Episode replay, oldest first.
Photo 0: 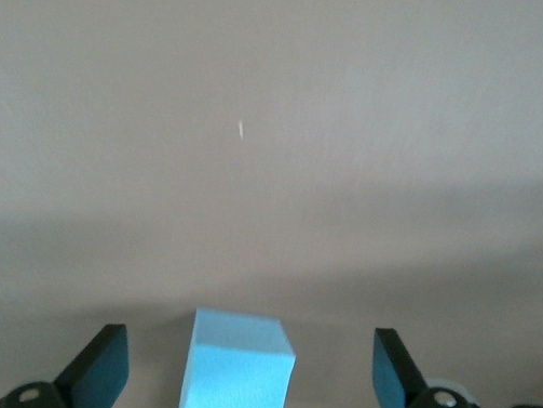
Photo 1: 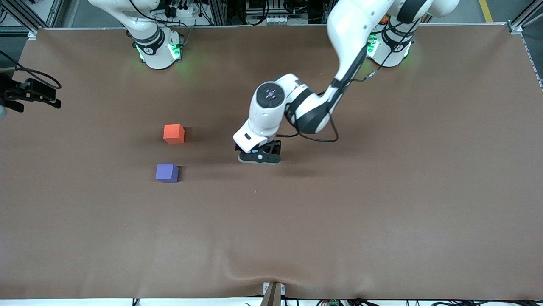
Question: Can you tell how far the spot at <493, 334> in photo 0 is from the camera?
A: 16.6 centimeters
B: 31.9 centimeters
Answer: B: 31.9 centimeters

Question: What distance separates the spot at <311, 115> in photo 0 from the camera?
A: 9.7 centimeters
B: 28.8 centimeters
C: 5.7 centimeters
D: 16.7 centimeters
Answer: B: 28.8 centimeters

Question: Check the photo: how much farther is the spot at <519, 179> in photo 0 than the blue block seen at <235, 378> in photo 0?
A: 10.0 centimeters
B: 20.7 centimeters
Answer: A: 10.0 centimeters

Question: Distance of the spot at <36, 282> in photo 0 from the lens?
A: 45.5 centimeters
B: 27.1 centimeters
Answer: B: 27.1 centimeters

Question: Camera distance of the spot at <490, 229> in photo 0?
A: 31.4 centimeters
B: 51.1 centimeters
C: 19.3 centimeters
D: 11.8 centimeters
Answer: A: 31.4 centimeters

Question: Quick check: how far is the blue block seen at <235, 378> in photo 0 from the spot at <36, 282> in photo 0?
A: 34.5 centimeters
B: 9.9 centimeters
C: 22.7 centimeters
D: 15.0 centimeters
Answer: D: 15.0 centimeters

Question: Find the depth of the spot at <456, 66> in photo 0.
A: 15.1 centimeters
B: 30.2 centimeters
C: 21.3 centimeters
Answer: B: 30.2 centimeters

